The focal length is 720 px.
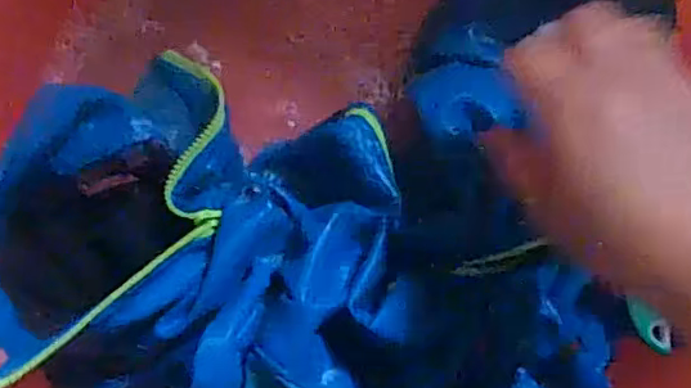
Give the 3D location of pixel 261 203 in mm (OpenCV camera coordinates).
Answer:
(-48, 6, 408)

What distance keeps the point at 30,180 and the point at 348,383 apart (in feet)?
0.681

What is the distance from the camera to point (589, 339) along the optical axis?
1.336ft

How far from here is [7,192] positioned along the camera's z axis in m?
0.377

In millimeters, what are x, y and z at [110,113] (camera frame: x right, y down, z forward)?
(-142, -48, 422)

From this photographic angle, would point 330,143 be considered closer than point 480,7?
Yes

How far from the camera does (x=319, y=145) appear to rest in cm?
41.3

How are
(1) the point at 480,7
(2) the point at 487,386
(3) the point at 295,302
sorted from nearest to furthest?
(3) the point at 295,302
(2) the point at 487,386
(1) the point at 480,7

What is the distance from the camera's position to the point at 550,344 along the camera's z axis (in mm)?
408

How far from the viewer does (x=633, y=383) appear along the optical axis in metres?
0.404

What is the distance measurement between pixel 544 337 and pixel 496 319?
0.029 m

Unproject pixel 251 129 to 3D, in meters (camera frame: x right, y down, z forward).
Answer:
(-0.064, -0.043, 0.480)

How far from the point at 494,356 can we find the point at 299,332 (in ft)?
0.378

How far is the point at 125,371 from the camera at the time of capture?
388 millimetres

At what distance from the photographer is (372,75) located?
477mm

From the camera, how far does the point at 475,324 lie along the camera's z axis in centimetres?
39.8

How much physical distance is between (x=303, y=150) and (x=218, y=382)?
140 millimetres

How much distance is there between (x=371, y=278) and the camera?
14.29 inches

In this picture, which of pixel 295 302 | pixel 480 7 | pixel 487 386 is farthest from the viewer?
pixel 480 7

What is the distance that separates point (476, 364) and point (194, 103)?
0.232m

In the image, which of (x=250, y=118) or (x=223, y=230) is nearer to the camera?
(x=223, y=230)

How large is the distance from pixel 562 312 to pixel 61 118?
0.989ft

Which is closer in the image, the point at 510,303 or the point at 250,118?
the point at 510,303
